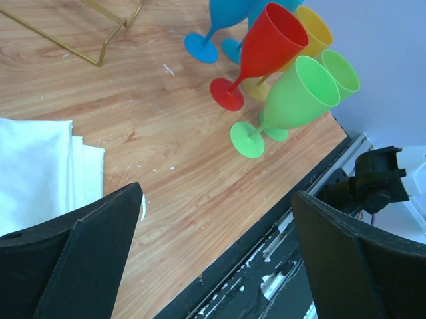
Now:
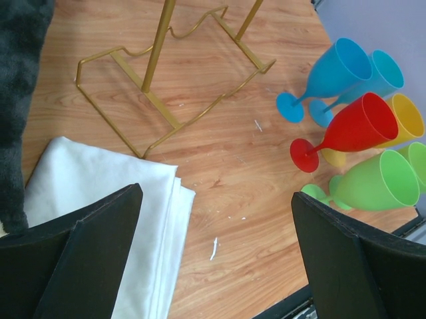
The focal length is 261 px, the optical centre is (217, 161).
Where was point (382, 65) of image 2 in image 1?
out of view
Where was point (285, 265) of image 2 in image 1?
[229, 207]
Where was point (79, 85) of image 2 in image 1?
out of view
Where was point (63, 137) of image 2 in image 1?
out of view
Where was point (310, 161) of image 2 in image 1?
[235, 101]
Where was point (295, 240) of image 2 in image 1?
[235, 180]
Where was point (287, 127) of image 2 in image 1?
[202, 68]
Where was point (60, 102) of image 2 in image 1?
out of view
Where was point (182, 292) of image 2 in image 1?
hidden
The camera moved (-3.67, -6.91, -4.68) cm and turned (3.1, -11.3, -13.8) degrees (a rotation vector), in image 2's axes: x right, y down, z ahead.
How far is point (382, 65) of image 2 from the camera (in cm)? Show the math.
Same point in image 1: out of view, so can't triangulate
Depth ≈ 49.1 cm
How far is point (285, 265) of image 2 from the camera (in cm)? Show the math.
Same point in image 1: (229, 207)
Lens distortion: small
With the camera's turn undone = (229, 207) rotated by (-3.1, 11.3, 13.8) degrees = (268, 231)
Disparity in y = 231 − 265 = -34 px
Pixels from centre = 231 − 161 = 70 px
Depth = (focal length × move down − pixels from centre × move ahead) ÷ disparity = (261 × (-6.91) − 70 × (-4.68)) ÷ (-34) = (-1803.51 − (-327.6)) ÷ (-34) = -1475.91 ÷ (-34) = 43.4 cm
